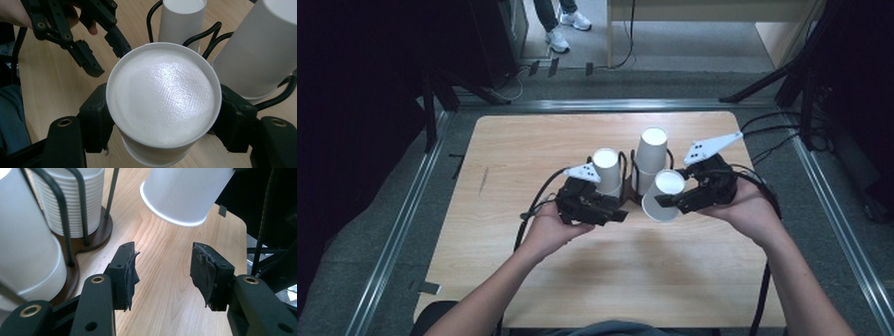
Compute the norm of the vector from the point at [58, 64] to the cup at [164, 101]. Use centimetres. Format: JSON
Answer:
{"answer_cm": 35.5}
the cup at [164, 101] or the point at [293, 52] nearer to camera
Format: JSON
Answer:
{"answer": "cup at [164, 101]"}
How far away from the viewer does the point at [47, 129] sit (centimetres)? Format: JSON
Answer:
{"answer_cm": 27.9}
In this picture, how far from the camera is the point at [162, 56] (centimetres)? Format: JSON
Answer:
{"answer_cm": 8.6}
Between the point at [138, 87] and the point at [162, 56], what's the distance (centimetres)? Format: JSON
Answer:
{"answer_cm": 2.3}
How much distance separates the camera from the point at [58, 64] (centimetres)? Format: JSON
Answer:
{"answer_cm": 35.1}
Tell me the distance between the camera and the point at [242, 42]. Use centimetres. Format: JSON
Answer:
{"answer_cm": 13.7}
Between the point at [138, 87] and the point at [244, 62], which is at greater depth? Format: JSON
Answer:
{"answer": "point at [244, 62]"}
